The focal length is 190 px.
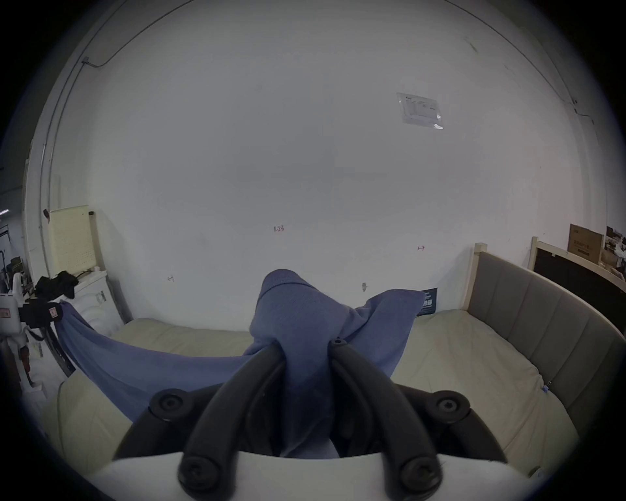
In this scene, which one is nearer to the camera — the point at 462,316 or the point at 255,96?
the point at 255,96

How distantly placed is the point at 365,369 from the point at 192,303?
3.363ft

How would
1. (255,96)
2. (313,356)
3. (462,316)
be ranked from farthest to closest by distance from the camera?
(462,316) → (255,96) → (313,356)

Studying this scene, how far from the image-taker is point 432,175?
0.662 metres

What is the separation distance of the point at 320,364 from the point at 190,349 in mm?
867

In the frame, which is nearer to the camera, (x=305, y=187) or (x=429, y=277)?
(x=305, y=187)

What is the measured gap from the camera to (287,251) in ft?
2.454

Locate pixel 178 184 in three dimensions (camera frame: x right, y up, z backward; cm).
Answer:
(-62.6, 30.6, -67.7)

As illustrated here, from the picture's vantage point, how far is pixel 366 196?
69.3 cm

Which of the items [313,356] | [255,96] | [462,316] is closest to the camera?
[313,356]

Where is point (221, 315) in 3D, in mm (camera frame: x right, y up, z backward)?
(-464, -327, -827)

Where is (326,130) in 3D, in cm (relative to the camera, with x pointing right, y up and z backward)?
(5.3, 47.3, -63.1)

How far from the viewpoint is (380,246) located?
0.742 metres

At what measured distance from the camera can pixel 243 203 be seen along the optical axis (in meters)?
0.702

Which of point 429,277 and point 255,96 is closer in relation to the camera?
point 255,96

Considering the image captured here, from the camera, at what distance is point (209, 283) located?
2.585ft

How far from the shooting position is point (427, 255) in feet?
2.462

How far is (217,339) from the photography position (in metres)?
0.738

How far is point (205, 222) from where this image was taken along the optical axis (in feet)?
2.364

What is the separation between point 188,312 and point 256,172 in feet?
2.671

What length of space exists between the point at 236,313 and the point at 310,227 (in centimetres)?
54.3

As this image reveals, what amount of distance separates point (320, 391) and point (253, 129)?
2.715 feet

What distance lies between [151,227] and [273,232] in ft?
2.256
